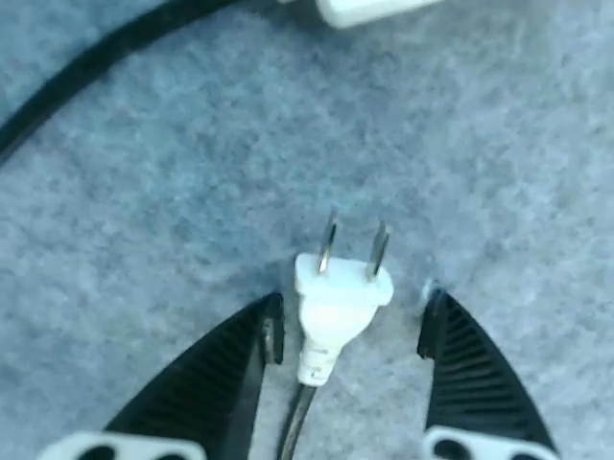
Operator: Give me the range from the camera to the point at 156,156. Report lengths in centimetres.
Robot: 9.6 cm
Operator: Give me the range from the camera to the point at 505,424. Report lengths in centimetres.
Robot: 8.1 cm
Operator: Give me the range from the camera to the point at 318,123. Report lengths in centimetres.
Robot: 9.3 cm
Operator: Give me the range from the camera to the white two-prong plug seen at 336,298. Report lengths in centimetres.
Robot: 9.9 cm
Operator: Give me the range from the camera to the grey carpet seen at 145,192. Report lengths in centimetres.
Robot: 10.1 cm
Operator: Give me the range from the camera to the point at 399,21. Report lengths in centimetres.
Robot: 8.5 cm
